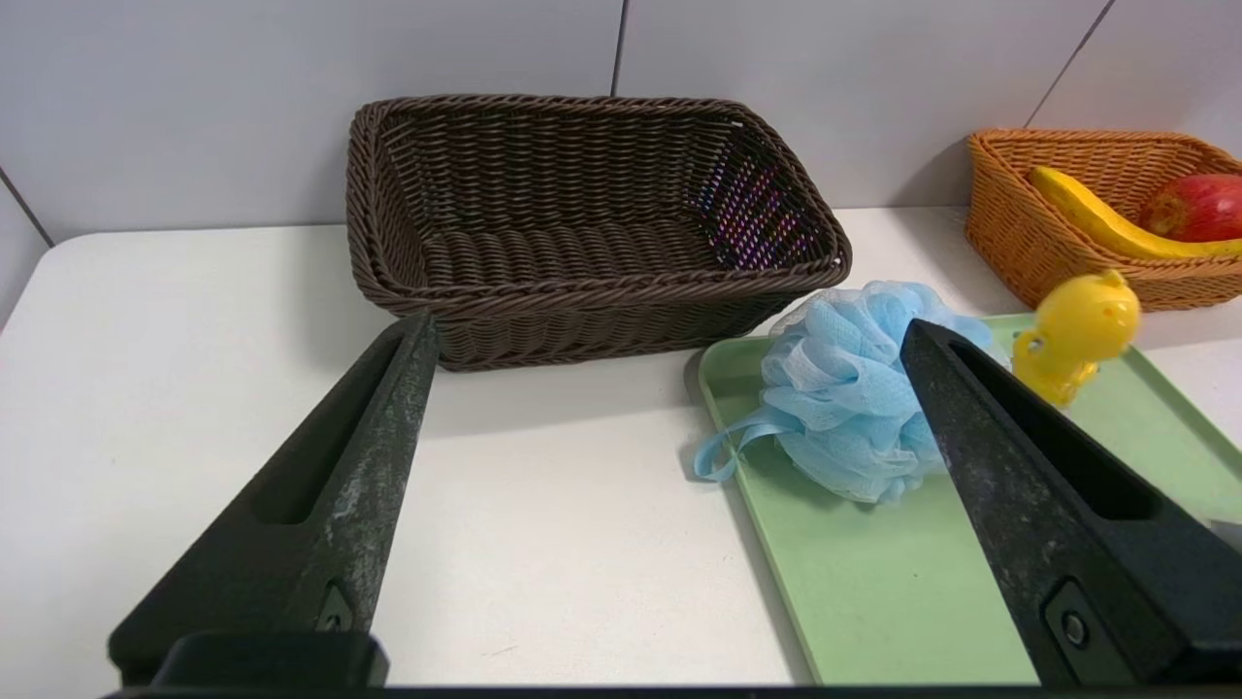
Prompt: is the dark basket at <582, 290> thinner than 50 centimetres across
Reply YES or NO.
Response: YES

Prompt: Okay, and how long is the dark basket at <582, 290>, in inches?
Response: 11.6

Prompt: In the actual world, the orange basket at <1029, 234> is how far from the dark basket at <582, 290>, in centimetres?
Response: 40.4

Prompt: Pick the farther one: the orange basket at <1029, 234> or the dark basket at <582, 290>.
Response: orange basket

